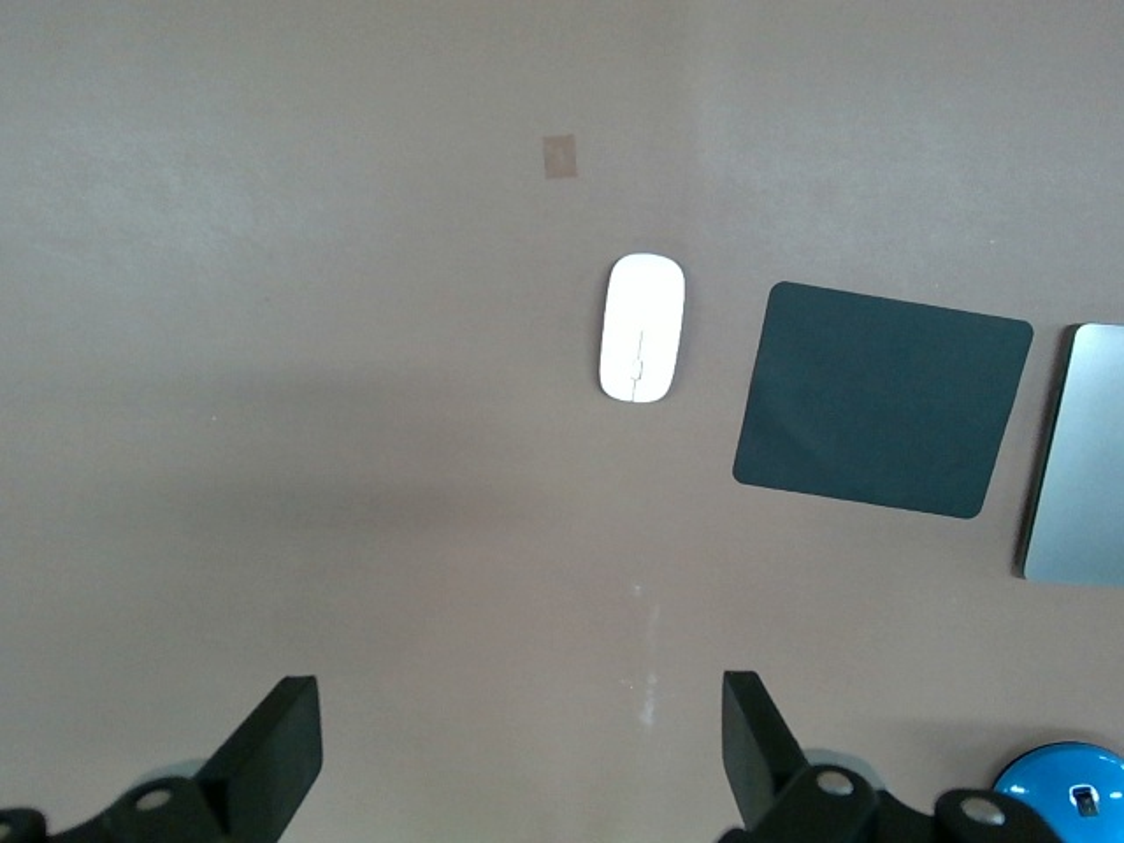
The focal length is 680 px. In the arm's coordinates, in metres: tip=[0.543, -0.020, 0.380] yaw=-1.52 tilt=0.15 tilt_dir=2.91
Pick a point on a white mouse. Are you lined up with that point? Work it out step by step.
White mouse: at (645, 281)
Going straight down, the gripper lands at: (574, 396)
Offset right in the image: about 0.056 m
Offset up in the image: about 0.088 m
Image right, in the arm's axes = (cos(yaw), sin(yaw)) = (cos(-1.52), sin(-1.52)) = (0.051, -0.999)
Image up, in the arm's axes = (-sin(yaw), cos(yaw)) = (0.999, 0.051)
Move = offset right * image right + offset up * image up = 0.056 * (0.051, -0.999) + 0.088 * (0.999, 0.051) = (0.091, -0.051) m
Target = tip + move = (0.543, -0.020) + (0.091, -0.051) = (0.634, -0.071) m
Length of the move = sqrt(0.091^2 + (-0.051)^2) = 0.104 m
Lined up (within 0.02 m)? 0.104 >= 0.02, so no
